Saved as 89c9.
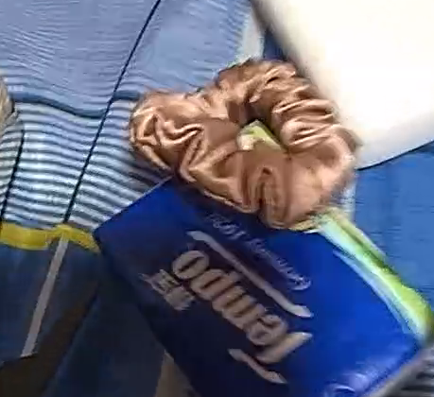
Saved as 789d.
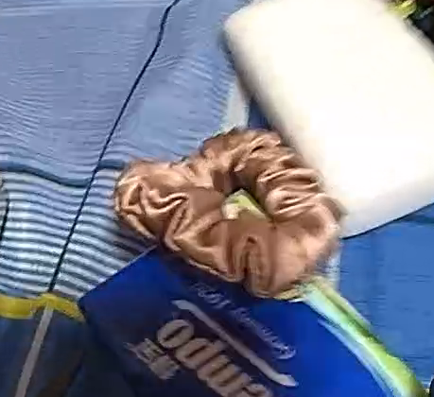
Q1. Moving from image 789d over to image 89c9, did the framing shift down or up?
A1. down

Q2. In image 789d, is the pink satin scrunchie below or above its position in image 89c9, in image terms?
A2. below

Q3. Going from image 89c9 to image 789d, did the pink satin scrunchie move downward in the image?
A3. yes

